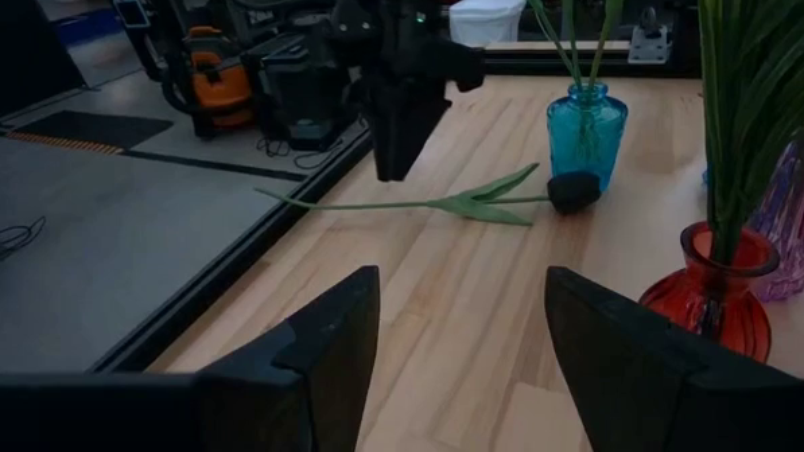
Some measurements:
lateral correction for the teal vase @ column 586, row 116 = right
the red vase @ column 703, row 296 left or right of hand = right
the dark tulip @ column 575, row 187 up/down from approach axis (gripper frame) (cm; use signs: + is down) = 5
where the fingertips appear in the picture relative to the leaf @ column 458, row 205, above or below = below
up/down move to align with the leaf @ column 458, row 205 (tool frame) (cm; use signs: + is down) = 8
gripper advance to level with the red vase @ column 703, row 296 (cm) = 8
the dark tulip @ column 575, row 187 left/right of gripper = right
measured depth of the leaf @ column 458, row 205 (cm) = 42
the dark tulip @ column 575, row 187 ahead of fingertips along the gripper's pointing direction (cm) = 28
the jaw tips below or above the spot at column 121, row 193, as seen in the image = below
